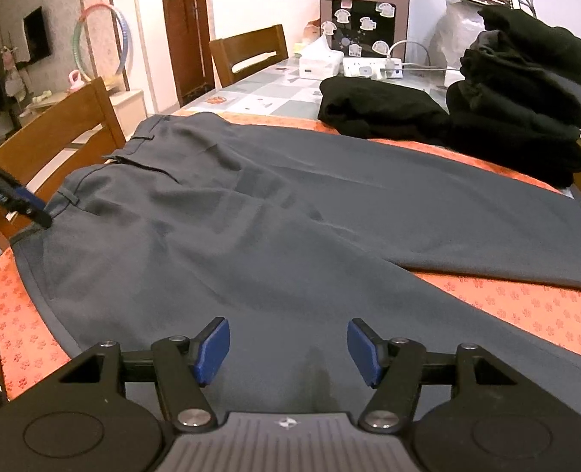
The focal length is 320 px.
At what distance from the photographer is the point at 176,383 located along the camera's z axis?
6.8 cm

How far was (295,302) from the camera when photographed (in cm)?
24.7

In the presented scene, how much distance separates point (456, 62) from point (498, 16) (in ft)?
1.30

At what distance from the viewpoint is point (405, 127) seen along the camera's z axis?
1.578ft

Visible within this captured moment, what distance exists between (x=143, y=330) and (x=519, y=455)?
0.24 m

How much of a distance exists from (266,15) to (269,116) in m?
0.85

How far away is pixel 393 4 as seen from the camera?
72.2cm

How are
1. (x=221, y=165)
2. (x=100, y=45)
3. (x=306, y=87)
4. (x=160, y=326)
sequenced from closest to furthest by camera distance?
(x=160, y=326), (x=221, y=165), (x=306, y=87), (x=100, y=45)

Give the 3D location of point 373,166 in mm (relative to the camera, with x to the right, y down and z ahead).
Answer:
(109, -92, 411)

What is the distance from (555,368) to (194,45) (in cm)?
388.8

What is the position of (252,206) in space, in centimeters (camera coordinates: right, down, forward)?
(-3.7, -2.9, 31.8)

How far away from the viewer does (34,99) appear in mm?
2788

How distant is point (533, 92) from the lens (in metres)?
0.35

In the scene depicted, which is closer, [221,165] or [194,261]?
[194,261]

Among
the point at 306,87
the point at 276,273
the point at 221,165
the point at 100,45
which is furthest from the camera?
the point at 100,45

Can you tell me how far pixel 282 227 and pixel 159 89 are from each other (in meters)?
3.03

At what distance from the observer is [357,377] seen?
20.3 centimetres

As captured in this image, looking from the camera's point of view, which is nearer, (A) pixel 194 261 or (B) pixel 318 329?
(B) pixel 318 329

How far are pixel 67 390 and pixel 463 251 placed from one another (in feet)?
1.09

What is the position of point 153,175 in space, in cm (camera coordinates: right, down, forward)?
(-17.3, -7.8, 37.8)

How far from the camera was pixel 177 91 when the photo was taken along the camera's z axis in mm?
2986

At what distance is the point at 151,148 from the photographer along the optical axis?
441mm

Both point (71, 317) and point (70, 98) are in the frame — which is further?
point (70, 98)
